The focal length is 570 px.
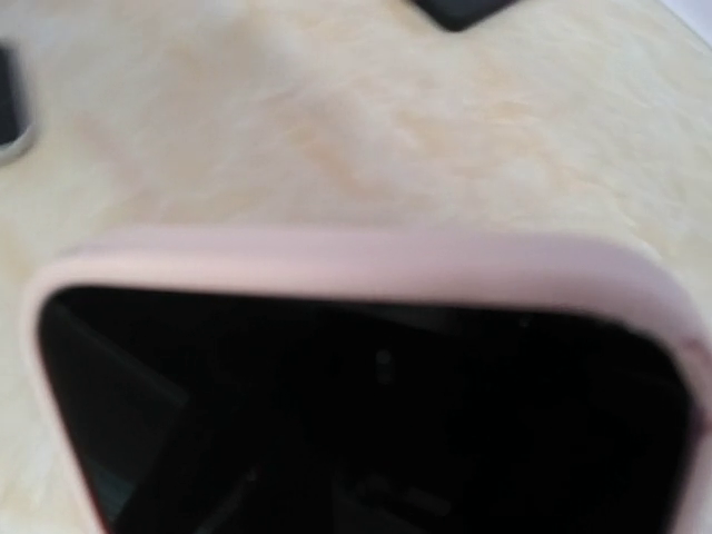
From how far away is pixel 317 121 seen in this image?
0.912 feet

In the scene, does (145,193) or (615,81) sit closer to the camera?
(145,193)

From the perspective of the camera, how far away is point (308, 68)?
29.1cm

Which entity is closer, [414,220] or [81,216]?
[81,216]

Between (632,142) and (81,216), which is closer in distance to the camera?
(81,216)

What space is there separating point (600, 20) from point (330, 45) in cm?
21.0

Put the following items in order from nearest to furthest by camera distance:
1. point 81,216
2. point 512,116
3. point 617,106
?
point 81,216 → point 512,116 → point 617,106

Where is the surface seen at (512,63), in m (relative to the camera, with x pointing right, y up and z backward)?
(0.098, 0.124, -0.327)

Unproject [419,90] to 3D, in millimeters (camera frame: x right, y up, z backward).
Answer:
(38, 96, -301)

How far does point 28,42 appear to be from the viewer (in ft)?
0.86

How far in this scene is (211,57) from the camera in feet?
0.92

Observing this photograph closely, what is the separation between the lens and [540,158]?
0.30 meters

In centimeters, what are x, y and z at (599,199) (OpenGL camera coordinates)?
(13.8, 3.8, -29.9)

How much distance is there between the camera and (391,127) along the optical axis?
286mm

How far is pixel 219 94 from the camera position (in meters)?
0.27

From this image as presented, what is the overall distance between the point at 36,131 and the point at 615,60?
35.6cm

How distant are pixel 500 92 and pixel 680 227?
133mm

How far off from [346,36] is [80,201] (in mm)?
170

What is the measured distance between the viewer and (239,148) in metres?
0.26

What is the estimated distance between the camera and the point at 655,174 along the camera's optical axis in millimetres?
318

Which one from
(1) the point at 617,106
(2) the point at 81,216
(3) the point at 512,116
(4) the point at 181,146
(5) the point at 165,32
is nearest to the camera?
(2) the point at 81,216

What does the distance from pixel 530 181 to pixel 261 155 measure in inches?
5.53

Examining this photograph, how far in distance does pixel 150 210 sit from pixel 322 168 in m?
0.08
